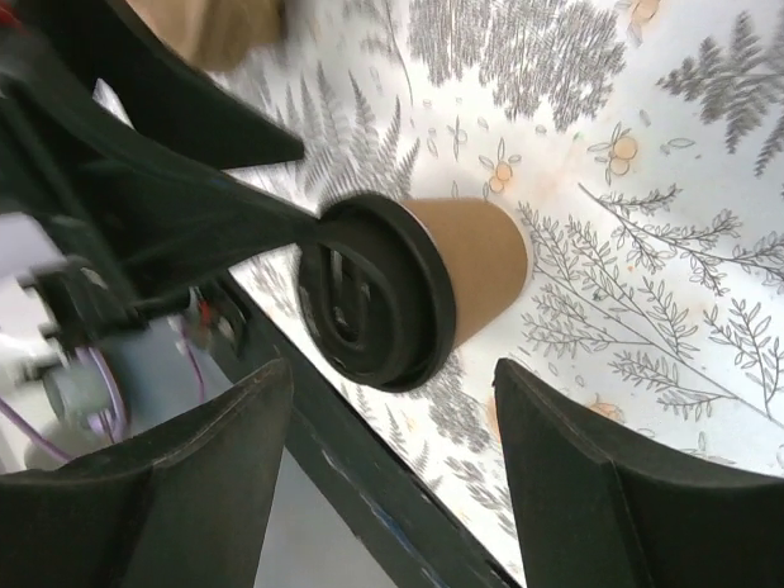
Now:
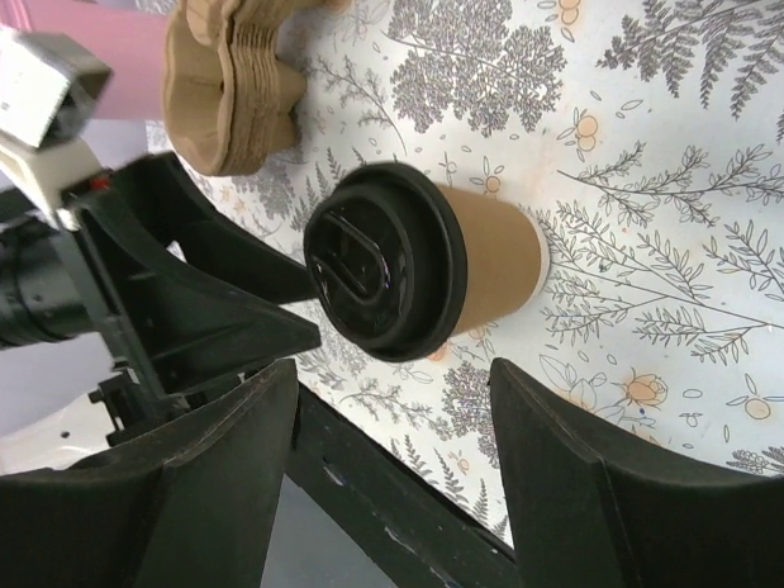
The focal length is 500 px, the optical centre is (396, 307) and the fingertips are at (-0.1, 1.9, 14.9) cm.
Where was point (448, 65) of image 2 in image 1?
[485, 14]
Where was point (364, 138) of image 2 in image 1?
[364, 65]
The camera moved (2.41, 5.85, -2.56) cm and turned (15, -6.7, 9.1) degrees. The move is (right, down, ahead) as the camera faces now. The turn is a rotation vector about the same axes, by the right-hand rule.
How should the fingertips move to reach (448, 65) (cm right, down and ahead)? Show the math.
Same point in image 1: (485, 14)
Lens distortion: small
With the camera's turn undone = (485, 14) rotated by (-15, 6.7, -9.1) degrees = (500, 152)
Shift in y = 152 - 65 = 87 px
Pixels from centre = 152 - 307 = -155 px
Depth = (focal length * move down - pixels from centre * move ahead) / shift = (500 * 5.85 - (-155) * (-2.56)) / 87 = (2925 - 396.8) / 87 = 2528.2 / 87 = 29.1 cm
Right of the camera: about 3.1 cm
Down from the camera: about -14.2 cm
From the fingertips = (right, down, depth) - fingertips = (3.1, -14.2, 29.1) - (-0.1, 1.9, 14.9) = (3.2, -16.1, 14.2) cm
Between the fingers? no
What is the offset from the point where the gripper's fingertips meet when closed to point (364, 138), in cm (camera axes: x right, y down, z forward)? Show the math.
Same point in image 1: (364, 65)
Lens distortion: small
With the camera's turn undone = (364, 65) rotated by (-15, 6.7, -9.1) degrees = (398, 214)
Shift in y = 214 - 138 = 76 px
Pixels from centre = 214 - 307 = -93 px
Depth = (focal length * move down - pixels from centre * move ahead) / shift = (500 * 5.85 - (-93) * (-2.56)) / 76 = (2925 - 238.08) / 76 = 2686.92 / 76 = 35.4 cm
Right of the camera = (x - centre x) * depth / focal length = (364 - 396) * 35.4 / 500 = -2.3 cm
Down from the camera = (y - centre y) * depth / focal length = (138 - 307) * 35.4 / 500 = -12.0 cm
From the fingertips = (right, down, depth) - fingertips = (-2.3, -12.0, 35.4) - (-0.1, 1.9, 14.9) = (-2.2, -13.9, 20.5) cm
Between the fingers? no
